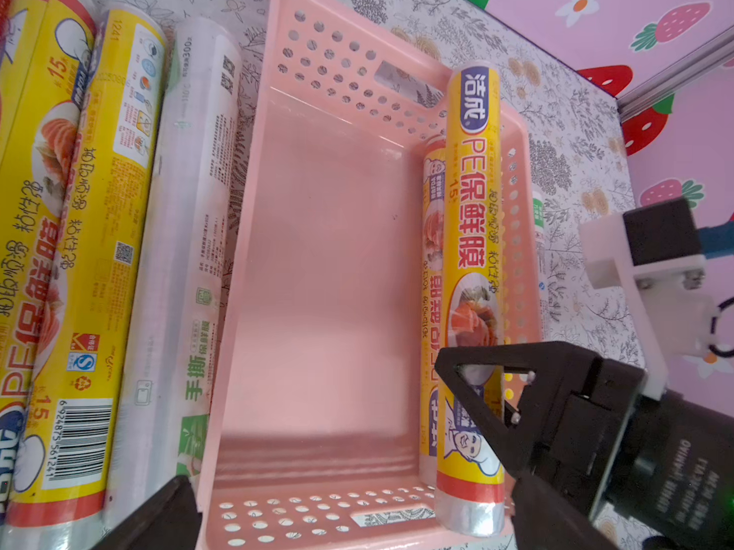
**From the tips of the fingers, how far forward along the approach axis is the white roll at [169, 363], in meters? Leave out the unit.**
0.089

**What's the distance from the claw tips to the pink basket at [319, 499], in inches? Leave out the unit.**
6.2

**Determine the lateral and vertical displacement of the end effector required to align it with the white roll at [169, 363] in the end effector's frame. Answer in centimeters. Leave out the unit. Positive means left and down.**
[+10.6, +2.8]

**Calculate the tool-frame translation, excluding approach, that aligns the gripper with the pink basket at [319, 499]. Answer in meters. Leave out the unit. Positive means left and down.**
[+0.028, +0.131]

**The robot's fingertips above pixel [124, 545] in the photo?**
yes

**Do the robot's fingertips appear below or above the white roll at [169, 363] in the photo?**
below

